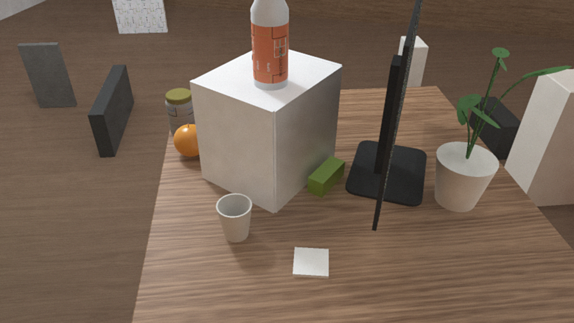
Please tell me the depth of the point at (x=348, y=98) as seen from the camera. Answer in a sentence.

The distance from the camera to the point at (x=348, y=98) is 1342 millimetres.

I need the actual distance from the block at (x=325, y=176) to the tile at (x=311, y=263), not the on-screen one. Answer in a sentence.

The block at (x=325, y=176) and the tile at (x=311, y=263) are 222 millimetres apart.

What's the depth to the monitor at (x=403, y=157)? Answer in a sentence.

The distance between the camera and the monitor at (x=403, y=157) comes out to 1080 millimetres.

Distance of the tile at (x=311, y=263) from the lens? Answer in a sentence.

Relative to the camera, the tile at (x=311, y=263) sits at a depth of 813 millimetres.

